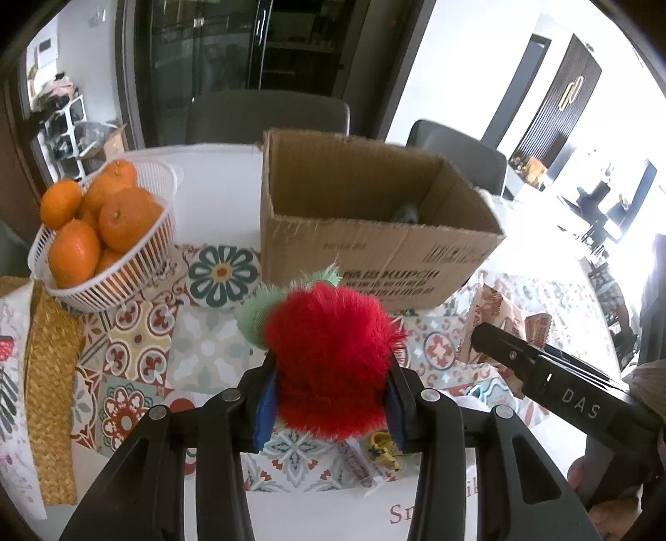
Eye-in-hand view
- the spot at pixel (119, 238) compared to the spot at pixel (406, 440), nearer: the spot at pixel (406, 440)
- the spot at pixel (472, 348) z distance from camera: 0.152 m
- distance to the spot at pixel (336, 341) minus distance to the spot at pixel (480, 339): -0.053 m
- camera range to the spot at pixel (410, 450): 0.061 m
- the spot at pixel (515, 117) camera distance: 1.789 m
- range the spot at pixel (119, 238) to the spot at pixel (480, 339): 0.329 m
